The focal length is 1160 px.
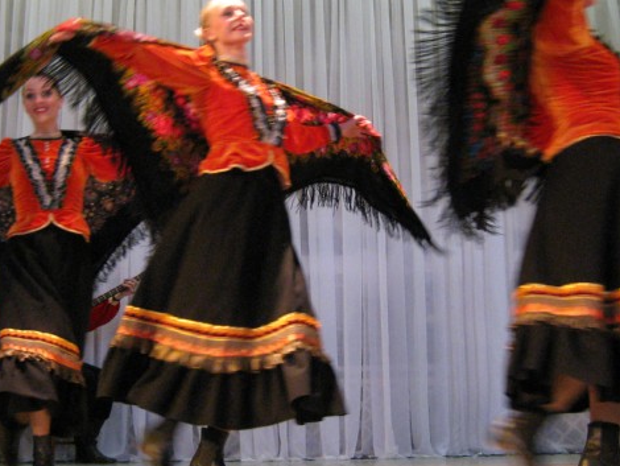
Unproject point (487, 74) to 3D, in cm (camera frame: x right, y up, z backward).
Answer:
(52, 47, -342)

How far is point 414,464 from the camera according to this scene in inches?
214

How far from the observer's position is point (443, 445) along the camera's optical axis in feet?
20.5

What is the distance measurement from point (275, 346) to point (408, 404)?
3.00 metres

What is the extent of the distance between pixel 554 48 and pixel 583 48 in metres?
0.08

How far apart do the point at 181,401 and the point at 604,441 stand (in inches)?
46.6

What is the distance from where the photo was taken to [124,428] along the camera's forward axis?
6318 mm

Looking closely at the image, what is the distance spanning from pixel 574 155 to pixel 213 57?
50.4 inches

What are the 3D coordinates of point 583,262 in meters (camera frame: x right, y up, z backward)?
(0.71, -0.07, -3.00)

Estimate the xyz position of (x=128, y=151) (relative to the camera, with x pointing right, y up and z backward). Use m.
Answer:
(-0.64, 0.29, -4.07)

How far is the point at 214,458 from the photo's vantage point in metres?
3.40

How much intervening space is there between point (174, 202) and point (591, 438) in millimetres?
1707

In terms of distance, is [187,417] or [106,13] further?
[106,13]

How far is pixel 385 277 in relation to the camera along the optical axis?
249 inches

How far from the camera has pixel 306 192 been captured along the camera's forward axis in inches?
174

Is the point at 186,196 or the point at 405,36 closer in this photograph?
the point at 186,196

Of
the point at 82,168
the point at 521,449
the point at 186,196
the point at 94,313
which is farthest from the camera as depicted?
the point at 94,313

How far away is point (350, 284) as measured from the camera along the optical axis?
6325 millimetres

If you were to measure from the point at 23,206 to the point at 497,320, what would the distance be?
2.88 metres

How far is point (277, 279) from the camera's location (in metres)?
3.49

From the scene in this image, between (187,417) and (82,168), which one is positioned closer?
(187,417)

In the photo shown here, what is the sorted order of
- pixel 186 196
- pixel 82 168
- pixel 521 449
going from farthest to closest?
pixel 82 168 > pixel 186 196 > pixel 521 449

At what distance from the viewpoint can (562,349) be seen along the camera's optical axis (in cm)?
295
